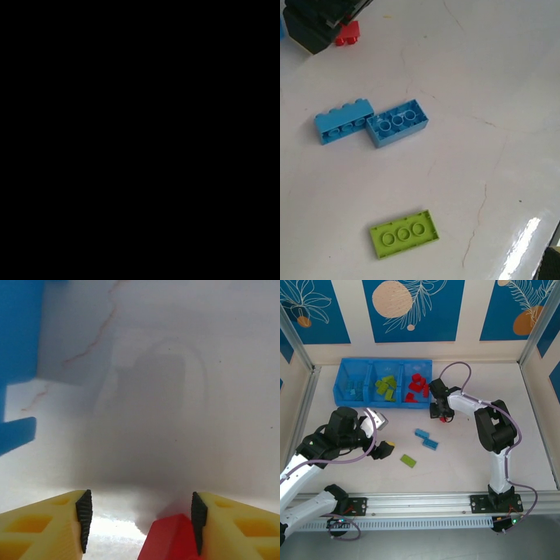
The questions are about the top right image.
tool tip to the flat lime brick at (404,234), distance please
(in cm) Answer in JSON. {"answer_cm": 23.4}
